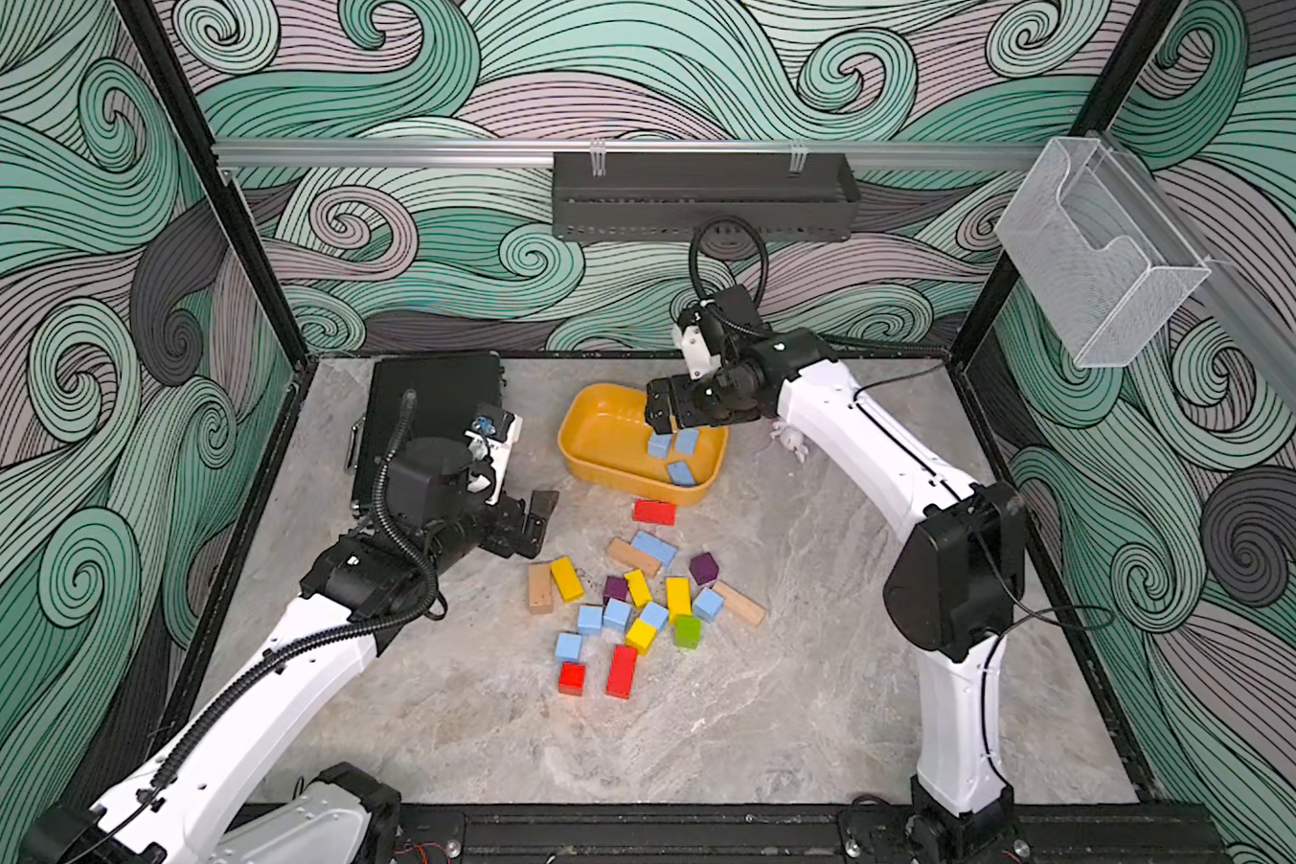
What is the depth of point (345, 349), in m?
1.271
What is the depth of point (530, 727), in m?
0.834
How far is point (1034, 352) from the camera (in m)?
1.077
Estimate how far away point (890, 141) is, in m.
0.979
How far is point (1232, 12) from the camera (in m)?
0.748
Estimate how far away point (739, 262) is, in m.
1.141
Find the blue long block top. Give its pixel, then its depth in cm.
(654, 546), 98.0 cm
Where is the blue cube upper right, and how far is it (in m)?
(709, 603), 0.913 m
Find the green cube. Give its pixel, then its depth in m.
(687, 632), 0.913 m
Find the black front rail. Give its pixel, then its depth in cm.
(480, 850), 76.3 cm
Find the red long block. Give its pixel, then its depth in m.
(621, 670), 0.875 m
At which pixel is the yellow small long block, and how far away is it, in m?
(639, 590), 0.942 m
